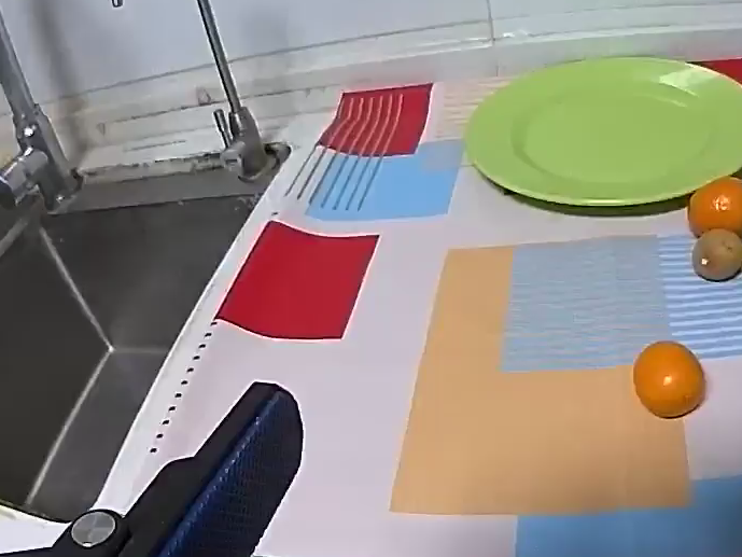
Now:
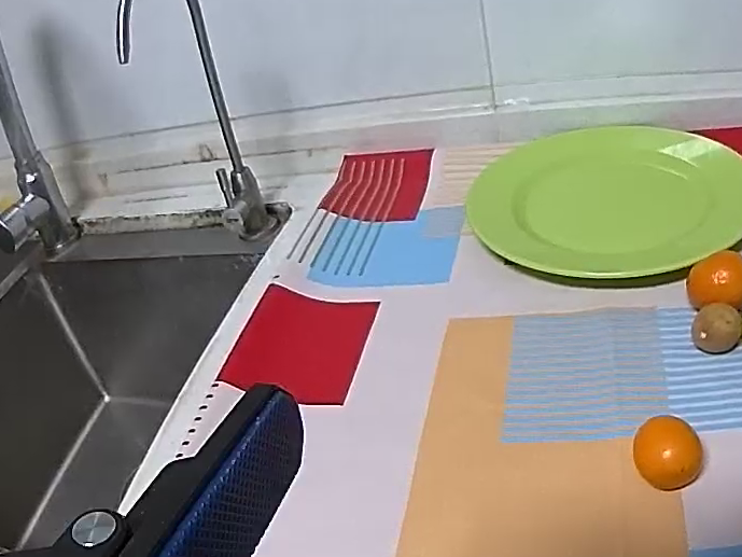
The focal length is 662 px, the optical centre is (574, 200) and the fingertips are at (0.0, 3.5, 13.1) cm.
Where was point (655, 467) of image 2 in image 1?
[656, 394]
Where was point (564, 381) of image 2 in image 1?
[564, 309]
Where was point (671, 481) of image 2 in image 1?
[672, 408]
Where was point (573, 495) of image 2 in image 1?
[573, 424]
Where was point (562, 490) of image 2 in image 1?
[562, 419]
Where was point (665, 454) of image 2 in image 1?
[665, 380]
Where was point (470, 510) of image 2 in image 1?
[469, 440]
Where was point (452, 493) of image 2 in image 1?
[451, 423]
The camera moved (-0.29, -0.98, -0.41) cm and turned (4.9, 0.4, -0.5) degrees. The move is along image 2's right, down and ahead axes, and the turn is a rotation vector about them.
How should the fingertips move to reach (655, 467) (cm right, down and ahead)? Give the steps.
Same point in image 1: (656, 394)
Lens distortion: too large to triangulate
Depth by eye ≈ 27.4 cm
Right of the camera ≈ 3.6 cm
Down from the camera ≈ 11.8 cm
Offset = (right, down, depth) - fingertips = (3.6, 11.8, 27.4) - (0.0, 3.5, 13.1) = (3.6, 8.3, 14.3) cm
Between the fingers? no
